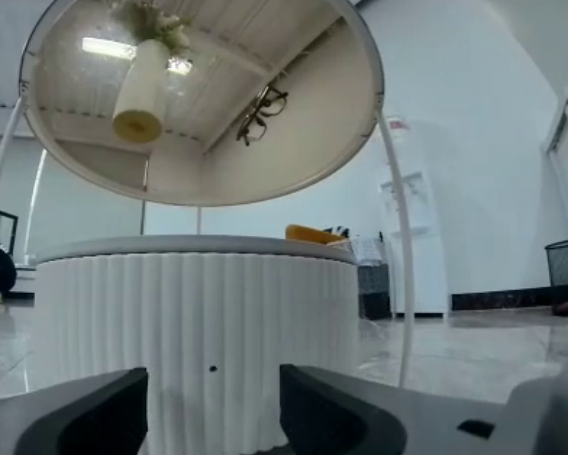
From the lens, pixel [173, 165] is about 404 mm away.
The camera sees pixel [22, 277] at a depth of 1356 mm.
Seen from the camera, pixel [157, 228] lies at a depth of 2869 mm.
